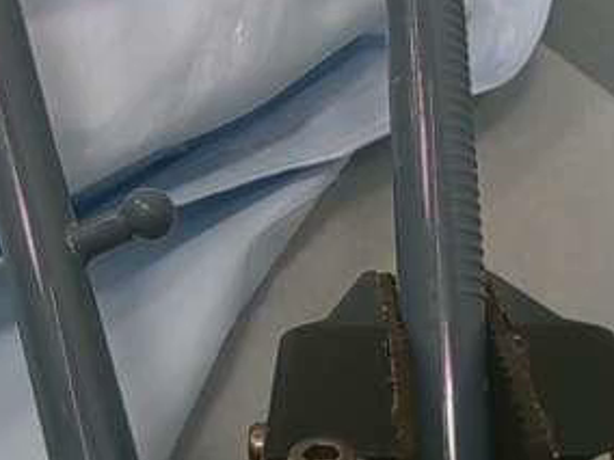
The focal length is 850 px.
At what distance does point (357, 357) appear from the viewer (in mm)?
151

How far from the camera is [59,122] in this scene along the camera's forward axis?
0.654ft

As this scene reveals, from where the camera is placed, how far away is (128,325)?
21.2cm

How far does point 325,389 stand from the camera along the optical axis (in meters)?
0.142

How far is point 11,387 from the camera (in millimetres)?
197

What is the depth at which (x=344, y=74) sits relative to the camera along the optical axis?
0.271m

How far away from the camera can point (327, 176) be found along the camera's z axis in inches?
10.19

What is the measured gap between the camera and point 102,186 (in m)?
0.208

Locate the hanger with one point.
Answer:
[435,130]
